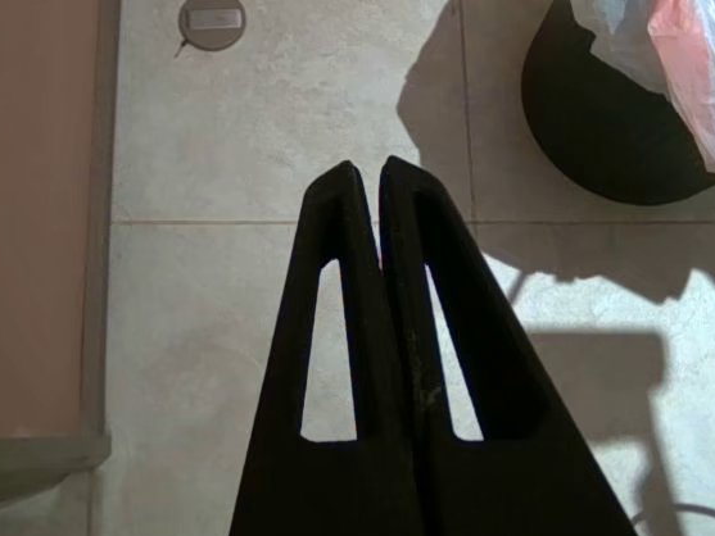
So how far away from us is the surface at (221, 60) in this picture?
739mm
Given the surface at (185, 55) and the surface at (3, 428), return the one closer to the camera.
the surface at (3, 428)
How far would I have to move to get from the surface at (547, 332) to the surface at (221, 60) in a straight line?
370mm
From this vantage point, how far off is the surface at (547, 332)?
704mm
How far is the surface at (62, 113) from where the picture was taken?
556mm
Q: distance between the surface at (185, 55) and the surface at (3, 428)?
401mm
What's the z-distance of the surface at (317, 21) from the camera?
761mm
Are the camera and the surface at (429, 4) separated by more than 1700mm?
no
